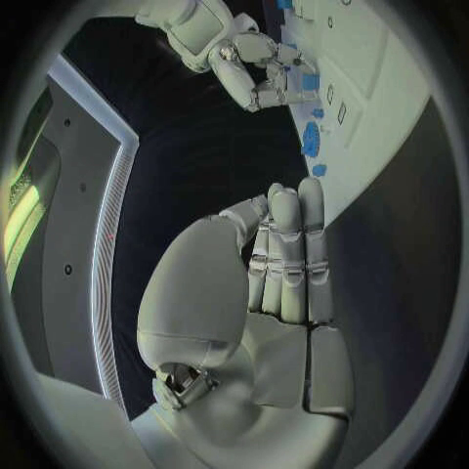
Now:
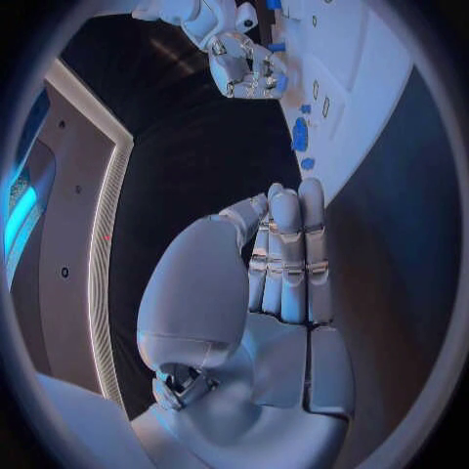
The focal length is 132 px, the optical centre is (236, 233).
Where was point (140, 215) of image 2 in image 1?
[144, 215]
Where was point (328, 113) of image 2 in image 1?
[344, 120]
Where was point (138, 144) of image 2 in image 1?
[143, 143]
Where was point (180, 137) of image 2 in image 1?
[186, 137]
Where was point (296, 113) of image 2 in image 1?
[307, 117]
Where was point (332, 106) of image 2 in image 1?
[349, 113]
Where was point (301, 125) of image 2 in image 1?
[312, 130]
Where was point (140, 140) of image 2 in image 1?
[145, 139]
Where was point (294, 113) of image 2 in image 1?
[305, 117]
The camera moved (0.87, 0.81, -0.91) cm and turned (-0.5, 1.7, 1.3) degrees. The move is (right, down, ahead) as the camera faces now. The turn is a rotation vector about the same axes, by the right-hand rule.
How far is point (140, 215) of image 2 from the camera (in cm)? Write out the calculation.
Match in image 1: (144, 215)
Lens distortion: too large to triangulate
Estimated depth ≈ 107.5 cm
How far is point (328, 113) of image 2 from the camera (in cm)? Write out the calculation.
Match in image 1: (344, 120)
Lens distortion: too large to triangulate
Estimated depth ≈ 12.4 cm
